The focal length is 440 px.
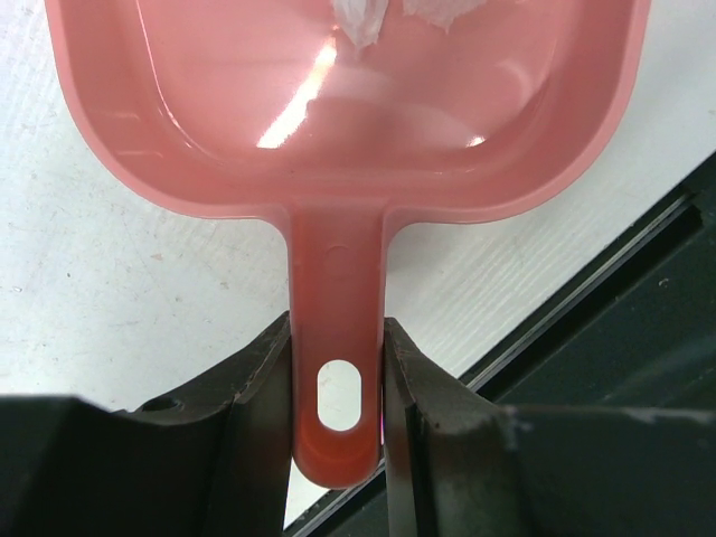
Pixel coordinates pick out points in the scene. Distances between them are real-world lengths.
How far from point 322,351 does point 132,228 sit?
0.092 m

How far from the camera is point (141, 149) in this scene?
0.399ft

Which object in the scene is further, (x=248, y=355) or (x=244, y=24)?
(x=244, y=24)

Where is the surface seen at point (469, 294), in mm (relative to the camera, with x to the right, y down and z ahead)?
(45, 8, 174)

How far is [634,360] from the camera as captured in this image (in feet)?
0.622

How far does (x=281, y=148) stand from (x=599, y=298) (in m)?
0.138

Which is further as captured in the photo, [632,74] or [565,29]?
[565,29]

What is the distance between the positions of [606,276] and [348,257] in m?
0.117

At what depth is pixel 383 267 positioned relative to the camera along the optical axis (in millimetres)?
117

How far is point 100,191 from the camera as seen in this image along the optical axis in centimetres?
15.4

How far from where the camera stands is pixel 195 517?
6.0cm

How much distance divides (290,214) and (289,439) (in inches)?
2.29

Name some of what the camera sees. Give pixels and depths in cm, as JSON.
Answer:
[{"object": "pink plastic dustpan", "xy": [336, 123], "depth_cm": 13.9}]

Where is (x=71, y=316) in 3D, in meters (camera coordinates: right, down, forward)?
(-0.118, 0.018, 0.180)

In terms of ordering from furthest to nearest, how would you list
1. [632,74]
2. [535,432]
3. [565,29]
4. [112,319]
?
1. [112,319]
2. [565,29]
3. [632,74]
4. [535,432]

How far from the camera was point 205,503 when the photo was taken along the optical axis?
62 millimetres

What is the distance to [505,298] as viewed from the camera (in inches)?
6.88

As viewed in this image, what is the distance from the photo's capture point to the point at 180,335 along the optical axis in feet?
0.606
